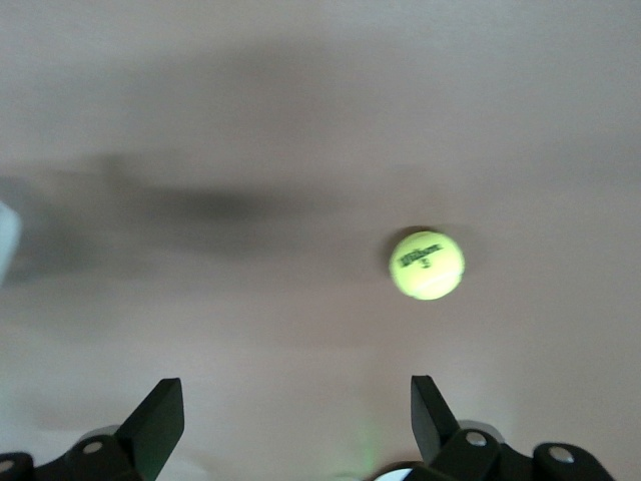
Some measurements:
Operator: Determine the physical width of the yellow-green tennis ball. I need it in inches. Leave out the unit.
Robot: 2.8
